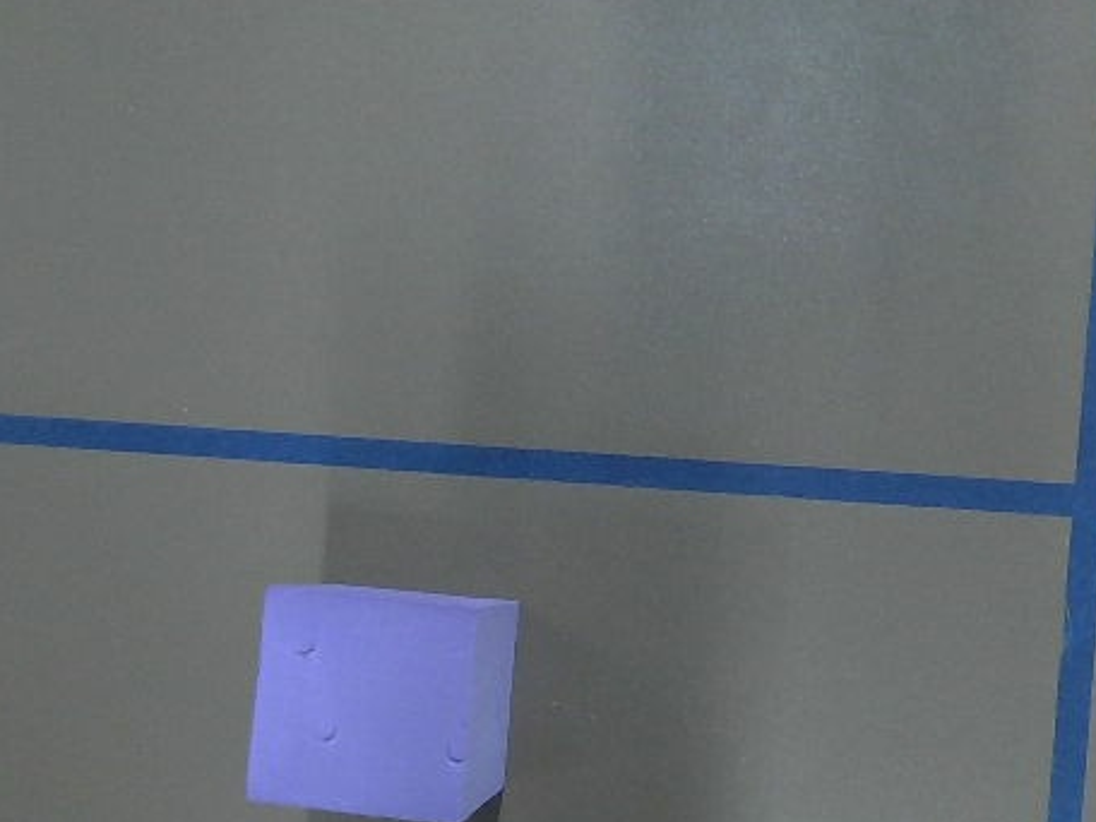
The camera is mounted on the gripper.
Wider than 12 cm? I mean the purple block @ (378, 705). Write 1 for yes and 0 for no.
0

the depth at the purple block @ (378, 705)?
Roughly 30.2 cm from the viewpoint.

